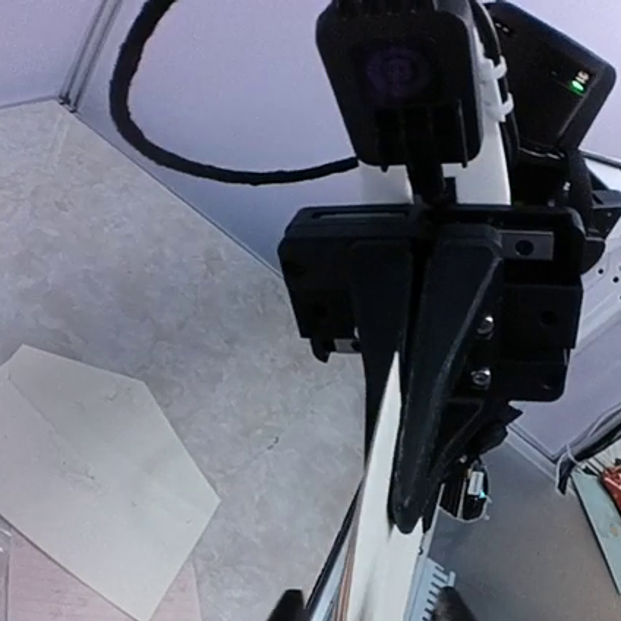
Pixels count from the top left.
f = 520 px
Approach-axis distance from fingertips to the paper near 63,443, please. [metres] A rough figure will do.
0.23 m.
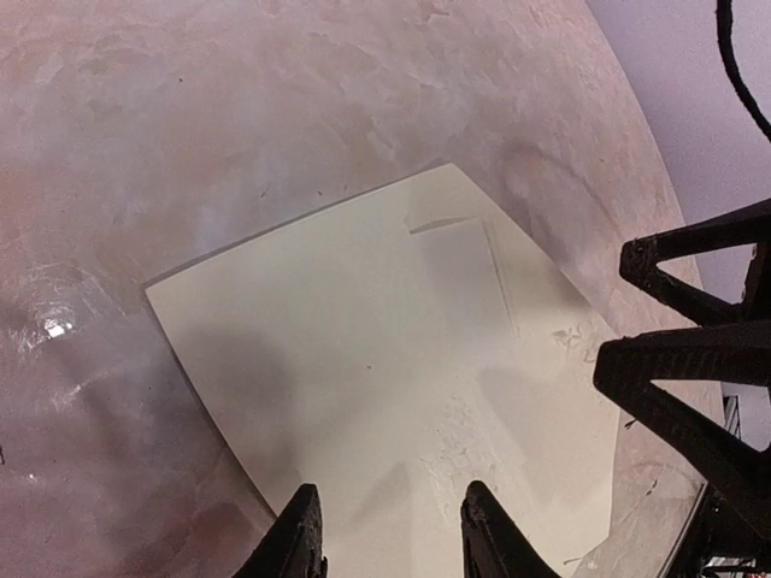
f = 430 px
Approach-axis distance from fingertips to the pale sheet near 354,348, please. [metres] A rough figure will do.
0.05 m.
